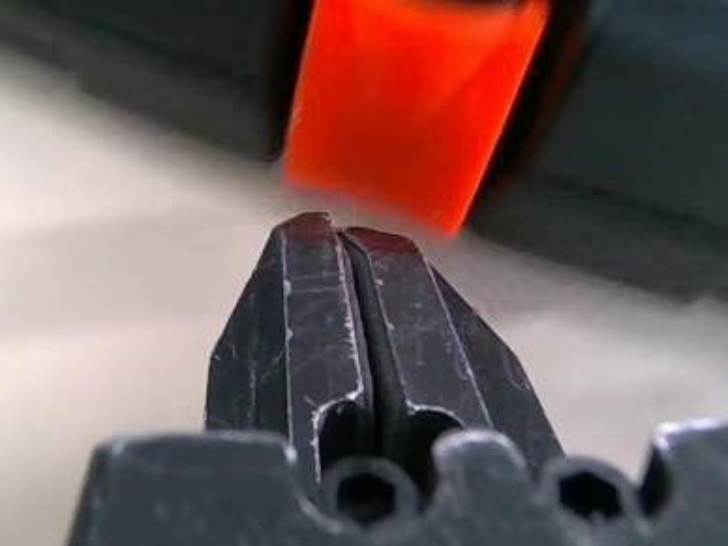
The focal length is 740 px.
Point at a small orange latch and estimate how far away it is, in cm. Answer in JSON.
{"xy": [411, 74], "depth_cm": 9.1}
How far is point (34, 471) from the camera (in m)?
0.109
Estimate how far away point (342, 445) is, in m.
0.063
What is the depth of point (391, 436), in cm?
6.4
